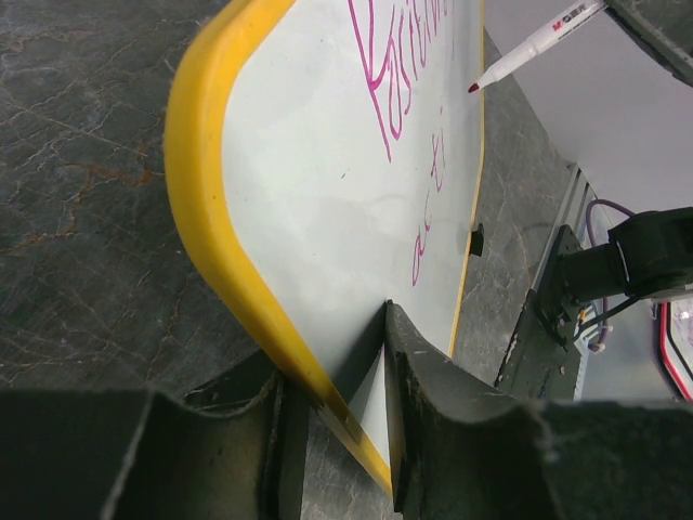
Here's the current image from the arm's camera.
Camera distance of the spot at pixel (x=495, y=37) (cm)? 67.8 cm
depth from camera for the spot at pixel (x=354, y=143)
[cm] 10.9 cm
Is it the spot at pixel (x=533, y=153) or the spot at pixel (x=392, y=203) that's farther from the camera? the spot at pixel (x=533, y=153)
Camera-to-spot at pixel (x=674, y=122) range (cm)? 63.9 cm
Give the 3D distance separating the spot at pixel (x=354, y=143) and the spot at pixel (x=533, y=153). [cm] 60.1 cm
